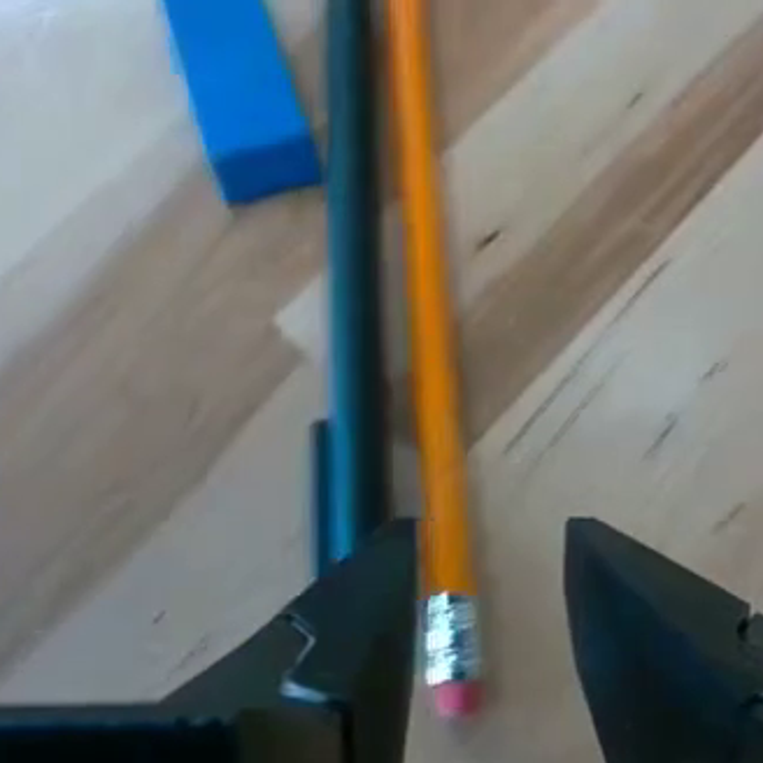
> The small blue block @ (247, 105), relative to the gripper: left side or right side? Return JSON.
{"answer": "left"}
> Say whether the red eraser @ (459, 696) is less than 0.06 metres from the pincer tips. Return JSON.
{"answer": true}
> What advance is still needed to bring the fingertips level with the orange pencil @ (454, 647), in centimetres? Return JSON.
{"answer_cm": 1.3}
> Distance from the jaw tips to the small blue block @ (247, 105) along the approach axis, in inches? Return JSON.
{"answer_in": 2.3}
